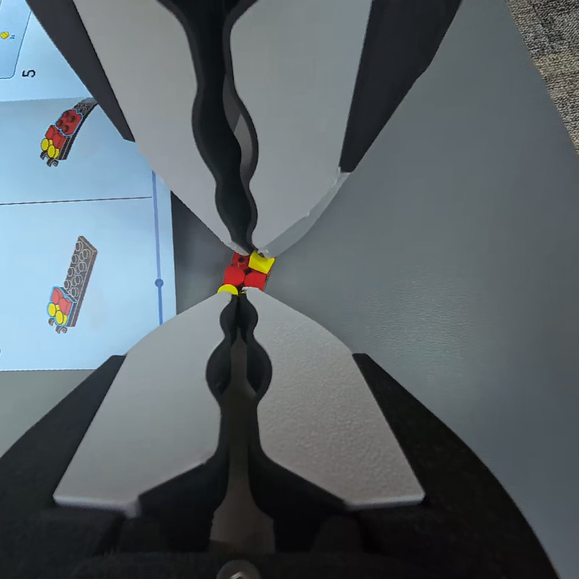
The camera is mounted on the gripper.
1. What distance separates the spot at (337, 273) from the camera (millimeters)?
163 millimeters
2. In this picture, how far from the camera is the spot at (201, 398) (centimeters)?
7.9 centimeters
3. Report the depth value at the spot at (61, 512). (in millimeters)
55 millimeters
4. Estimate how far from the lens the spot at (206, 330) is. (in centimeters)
10.0 centimeters
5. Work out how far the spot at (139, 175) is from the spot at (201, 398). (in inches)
4.1 inches
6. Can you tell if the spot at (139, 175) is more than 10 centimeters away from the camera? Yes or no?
yes
